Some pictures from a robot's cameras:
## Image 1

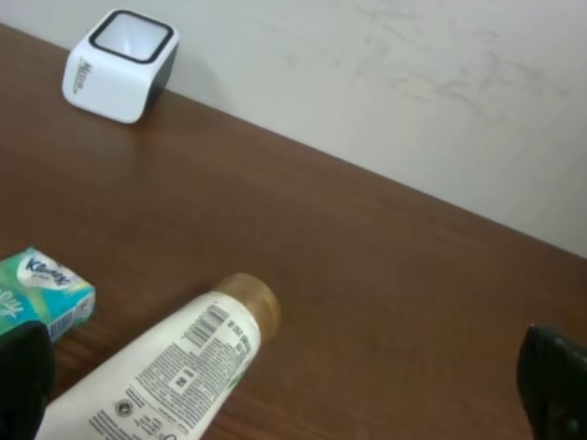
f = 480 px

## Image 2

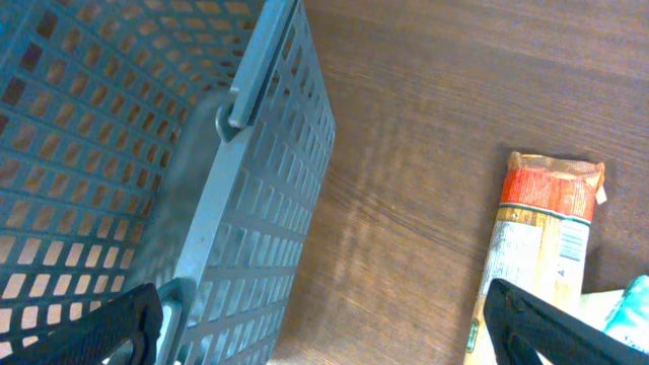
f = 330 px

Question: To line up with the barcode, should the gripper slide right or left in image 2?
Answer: Right.

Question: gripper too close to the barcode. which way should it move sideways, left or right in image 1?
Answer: Right.

